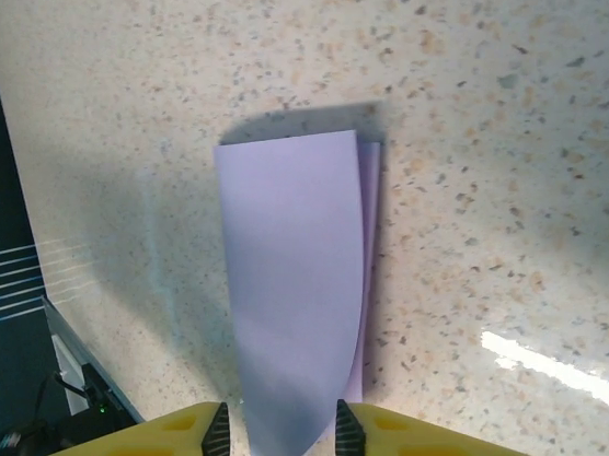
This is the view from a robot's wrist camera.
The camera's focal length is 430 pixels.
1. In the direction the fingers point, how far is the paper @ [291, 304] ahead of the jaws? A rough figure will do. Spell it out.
ten centimetres
